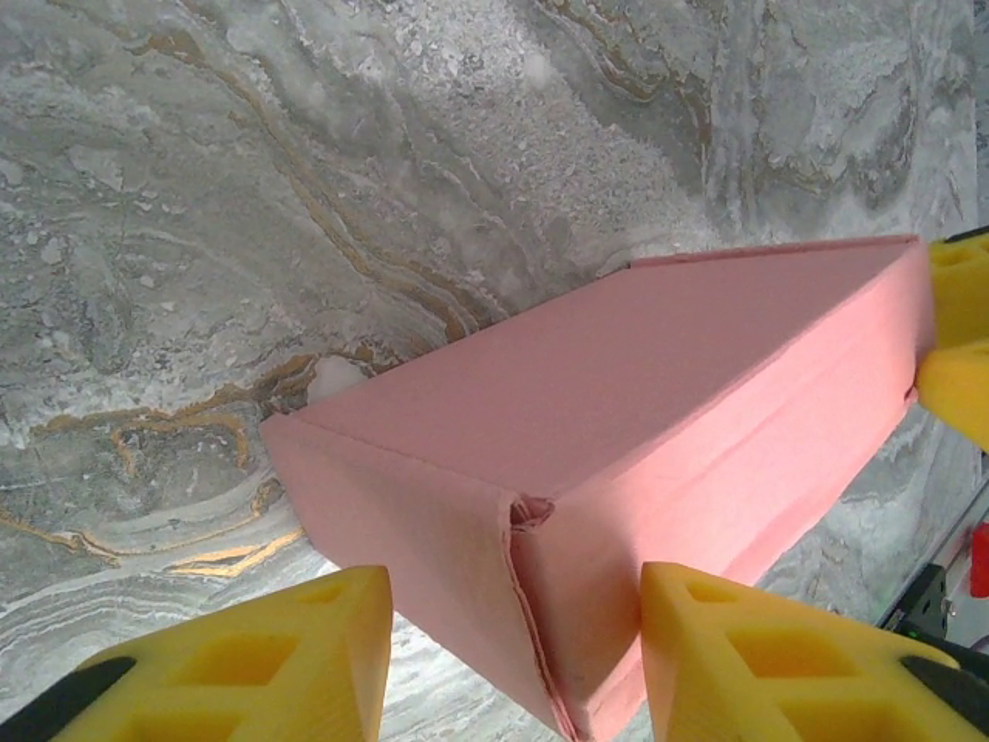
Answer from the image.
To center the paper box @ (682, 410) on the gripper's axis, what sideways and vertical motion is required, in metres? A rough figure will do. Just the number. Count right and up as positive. [0.03, 0.02]
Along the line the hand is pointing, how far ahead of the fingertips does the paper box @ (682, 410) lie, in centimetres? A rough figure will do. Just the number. 2
